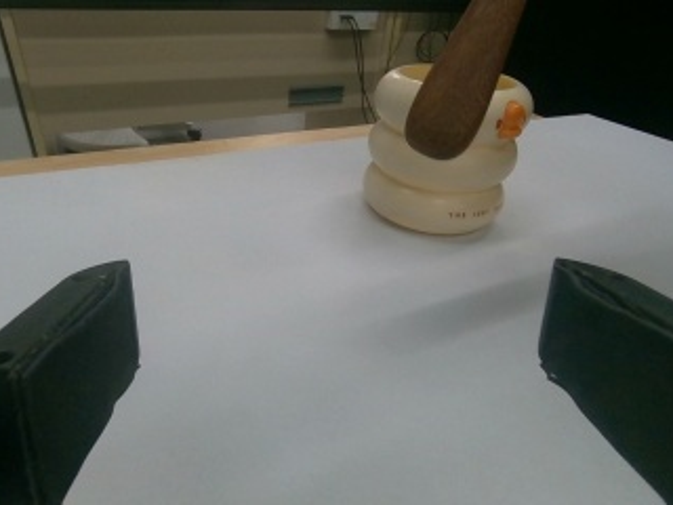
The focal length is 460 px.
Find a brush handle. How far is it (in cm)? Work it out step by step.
Position in the image: (453, 97)
Opposite edges: (437, 59), (493, 87)
Size in the image = √((493 − 437)² + (87 − 59)²) = 63 px
Physical size ≈ 2.5 cm
Distance = focal length × physical size / size in the image = 460 × 2.5 / 63 = 18.3 cm
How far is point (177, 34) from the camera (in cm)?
130.9
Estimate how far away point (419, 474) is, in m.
0.17
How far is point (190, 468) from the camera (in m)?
0.17
